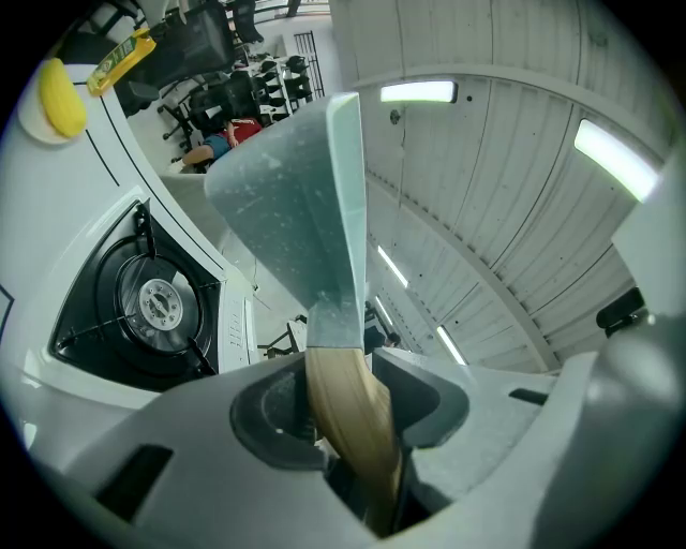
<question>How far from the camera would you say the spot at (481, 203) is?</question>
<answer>1.38 metres</answer>
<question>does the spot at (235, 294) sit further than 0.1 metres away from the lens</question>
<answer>yep</answer>
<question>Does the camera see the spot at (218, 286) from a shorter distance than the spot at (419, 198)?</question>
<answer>yep</answer>
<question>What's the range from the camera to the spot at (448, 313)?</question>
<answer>2.67 metres</answer>
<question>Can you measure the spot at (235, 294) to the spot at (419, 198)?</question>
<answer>2.77 metres</answer>
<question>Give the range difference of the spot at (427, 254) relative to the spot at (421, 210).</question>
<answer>0.38 metres</answer>
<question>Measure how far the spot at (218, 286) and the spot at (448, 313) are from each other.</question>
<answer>3.33 metres</answer>
